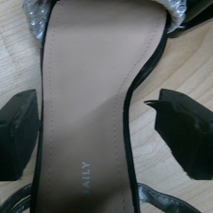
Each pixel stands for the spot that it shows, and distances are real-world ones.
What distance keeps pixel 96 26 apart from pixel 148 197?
4.90 inches

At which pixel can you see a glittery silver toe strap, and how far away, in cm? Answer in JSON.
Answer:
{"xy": [177, 9], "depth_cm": 11.8}

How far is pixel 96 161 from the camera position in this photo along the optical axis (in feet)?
0.33

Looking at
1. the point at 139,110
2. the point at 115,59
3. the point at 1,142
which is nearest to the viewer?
the point at 1,142

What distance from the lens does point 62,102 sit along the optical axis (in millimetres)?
110

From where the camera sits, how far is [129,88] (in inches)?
4.56

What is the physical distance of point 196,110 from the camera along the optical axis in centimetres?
8.5

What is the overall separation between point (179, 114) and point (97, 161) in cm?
4.6

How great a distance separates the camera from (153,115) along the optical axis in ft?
0.50

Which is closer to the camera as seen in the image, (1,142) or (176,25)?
(1,142)

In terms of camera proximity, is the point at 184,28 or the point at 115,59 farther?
the point at 184,28

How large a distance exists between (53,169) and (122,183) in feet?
0.12

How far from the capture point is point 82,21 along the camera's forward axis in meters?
0.12

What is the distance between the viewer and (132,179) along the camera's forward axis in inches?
3.88

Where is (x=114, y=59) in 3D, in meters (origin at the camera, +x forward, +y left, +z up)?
(0.120, -0.004, 0.029)

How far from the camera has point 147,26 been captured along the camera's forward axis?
0.415 ft

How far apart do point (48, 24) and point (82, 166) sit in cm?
9.2

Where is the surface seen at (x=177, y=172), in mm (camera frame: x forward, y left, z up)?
(152, -53, -50)
